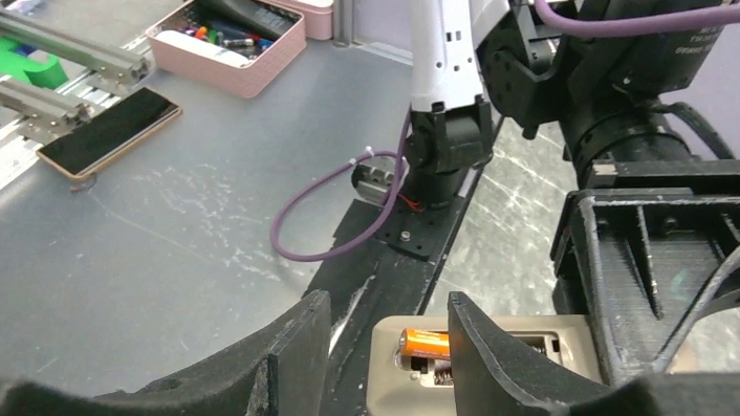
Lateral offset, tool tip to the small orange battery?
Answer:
0.5 in to the right.
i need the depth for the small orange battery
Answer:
Roughly 7.0 in.
